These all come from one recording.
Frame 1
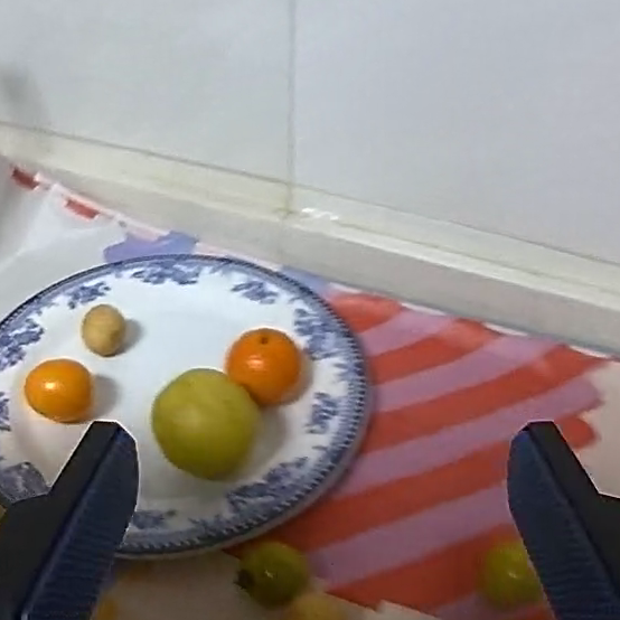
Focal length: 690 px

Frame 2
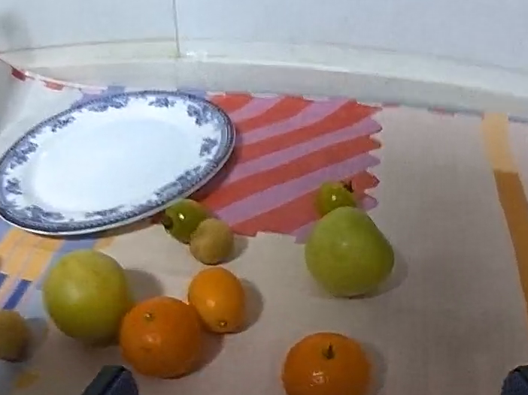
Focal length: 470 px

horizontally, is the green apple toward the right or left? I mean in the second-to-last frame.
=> left
